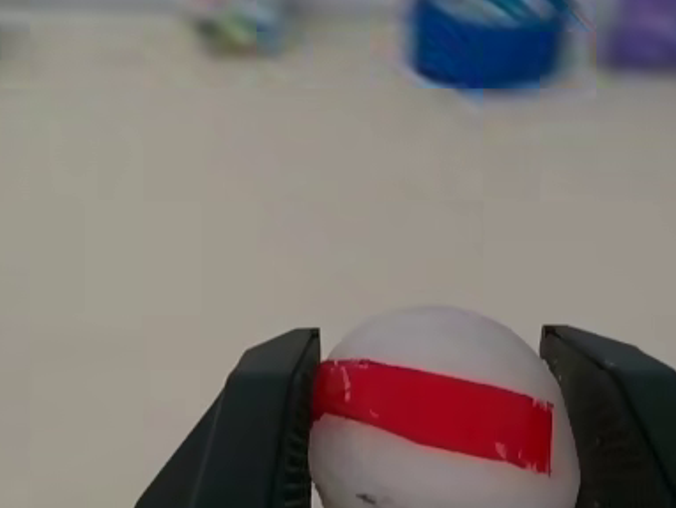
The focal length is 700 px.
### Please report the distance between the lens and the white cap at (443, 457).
0.073 m.

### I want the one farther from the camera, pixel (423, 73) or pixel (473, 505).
Pixel (423, 73).

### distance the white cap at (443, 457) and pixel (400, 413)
0.007 m.

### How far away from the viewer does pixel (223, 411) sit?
0.074 m.

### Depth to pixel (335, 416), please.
0.080 m.

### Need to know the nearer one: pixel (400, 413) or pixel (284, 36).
Pixel (400, 413).

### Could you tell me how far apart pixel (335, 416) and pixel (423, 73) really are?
0.463 m.

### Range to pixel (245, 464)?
0.066 m.

